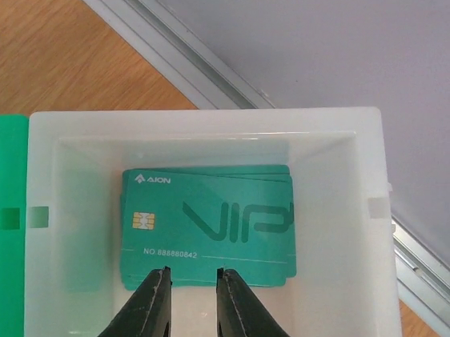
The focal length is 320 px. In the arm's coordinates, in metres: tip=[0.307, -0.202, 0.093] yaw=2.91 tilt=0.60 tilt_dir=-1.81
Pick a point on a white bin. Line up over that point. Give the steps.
White bin: at (339, 308)
Going straight down, the gripper lands at: (192, 260)
Offset right in the image: about 0.057 m
Offset up in the image: about -0.013 m
Image right, in the arm's axes = (cos(yaw), sin(yaw)) = (cos(2.91), sin(2.91)) = (-0.973, 0.230)
Image up, in the arm's axes = (-sin(yaw), cos(yaw)) = (-0.230, -0.973)
Move = offset right * image right + offset up * image up = 0.057 * (-0.973, 0.230) + (-0.013) * (-0.230, -0.973) = (-0.052, 0.026) m
Goal = tip + move = (0.307, -0.202) + (-0.052, 0.026) = (0.255, -0.176) m
Distance to move = sqrt((-0.052)^2 + 0.026^2) = 0.058 m
Already lined up (within 0.02 m)? 0.058 >= 0.02, so no
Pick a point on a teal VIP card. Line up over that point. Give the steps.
Teal VIP card: at (196, 224)
Going straight down, the gripper lands at: (192, 260)
Offset right in the image: about 0.002 m
Offset up in the image: about 0.018 m
Image right, in the arm's axes = (cos(yaw), sin(yaw)) = (cos(2.91), sin(2.91)) = (-0.973, 0.230)
Image up, in the arm's axes = (-sin(yaw), cos(yaw)) = (-0.230, -0.973)
Move = offset right * image right + offset up * image up = 0.002 * (-0.973, 0.230) + 0.018 * (-0.230, -0.973) = (-0.006, -0.017) m
Goal = tip + move = (0.307, -0.202) + (-0.006, -0.017) = (0.301, -0.219) m
Distance to move = sqrt((-0.006)^2 + (-0.017)^2) = 0.018 m
Already lined up (within 0.02 m)? 0.018 < 0.02, so yes
